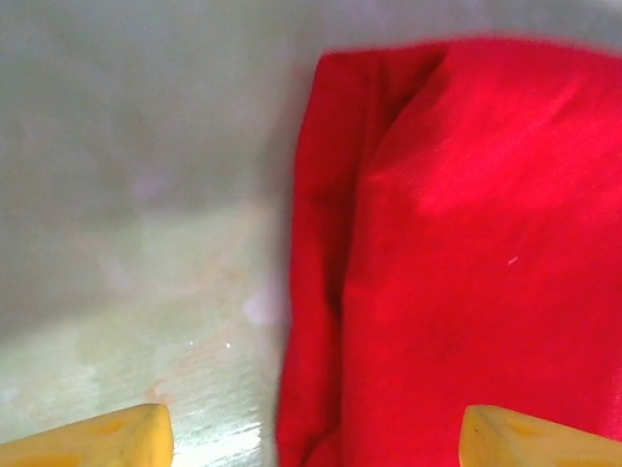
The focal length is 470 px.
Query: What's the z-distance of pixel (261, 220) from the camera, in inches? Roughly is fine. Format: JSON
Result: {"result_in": 5}
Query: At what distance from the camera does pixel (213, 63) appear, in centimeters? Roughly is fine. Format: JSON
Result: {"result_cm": 12}
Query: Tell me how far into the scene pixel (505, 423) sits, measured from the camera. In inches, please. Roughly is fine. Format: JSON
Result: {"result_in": 3}
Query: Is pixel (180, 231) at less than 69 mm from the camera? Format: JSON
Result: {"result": false}
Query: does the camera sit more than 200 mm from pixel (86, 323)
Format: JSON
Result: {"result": false}
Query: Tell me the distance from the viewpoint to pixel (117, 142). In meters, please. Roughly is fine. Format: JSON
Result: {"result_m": 0.11}
